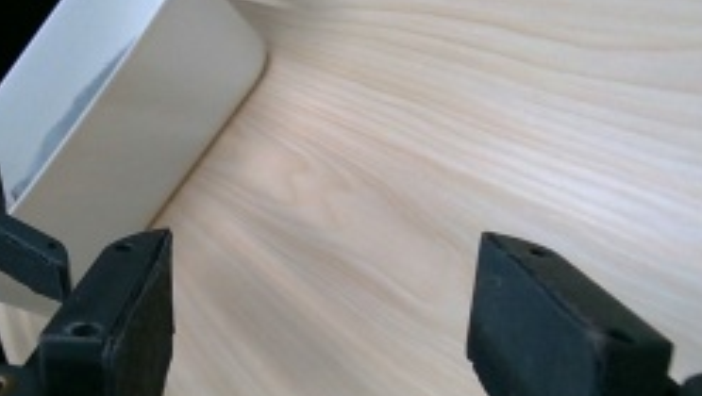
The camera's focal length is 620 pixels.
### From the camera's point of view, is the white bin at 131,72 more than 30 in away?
no

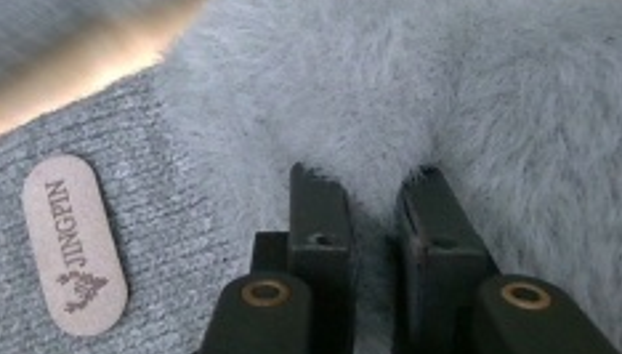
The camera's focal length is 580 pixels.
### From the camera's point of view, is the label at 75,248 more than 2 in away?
yes

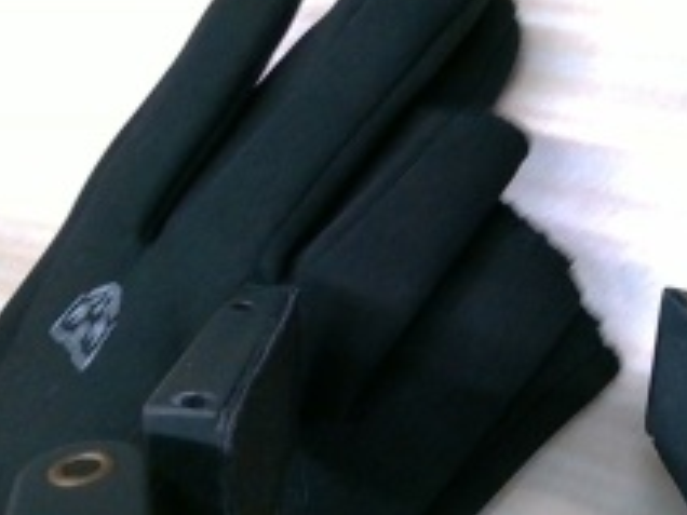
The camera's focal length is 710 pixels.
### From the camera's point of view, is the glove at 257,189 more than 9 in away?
no

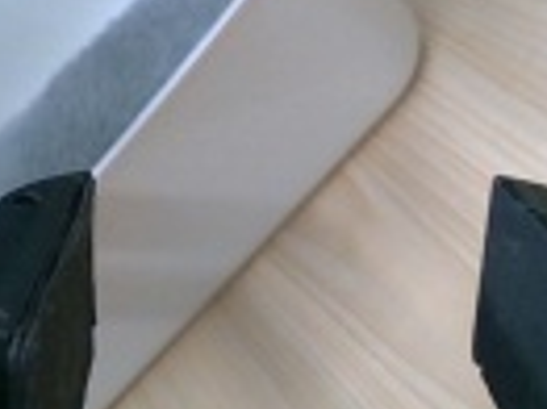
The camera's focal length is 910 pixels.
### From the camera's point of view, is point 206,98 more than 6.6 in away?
yes

